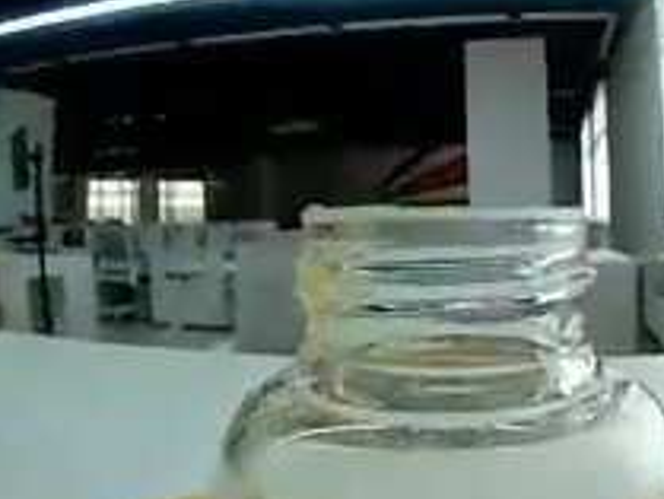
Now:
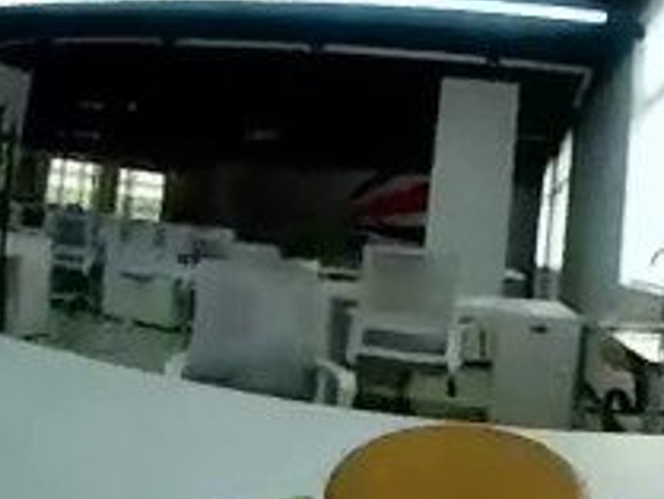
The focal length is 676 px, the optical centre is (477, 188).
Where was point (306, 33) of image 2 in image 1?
[321, 14]
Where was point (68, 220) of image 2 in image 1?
[107, 234]
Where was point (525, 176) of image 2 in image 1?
[562, 131]
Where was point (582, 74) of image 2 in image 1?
[606, 20]
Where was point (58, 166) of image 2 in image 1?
[96, 187]
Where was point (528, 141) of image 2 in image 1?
[561, 96]
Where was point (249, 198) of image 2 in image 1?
[291, 193]
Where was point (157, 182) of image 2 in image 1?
[197, 189]
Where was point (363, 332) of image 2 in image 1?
hidden
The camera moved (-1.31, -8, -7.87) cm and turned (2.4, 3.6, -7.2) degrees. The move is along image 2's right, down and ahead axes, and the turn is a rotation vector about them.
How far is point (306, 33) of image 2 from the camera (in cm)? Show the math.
Same point in image 1: (321, 14)
Lens distortion: too large to triangulate
Depth: about 486.6 cm
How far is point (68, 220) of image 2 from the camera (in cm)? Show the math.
Same point in image 1: (107, 234)
Lens distortion: too large to triangulate
Depth: about 441.0 cm
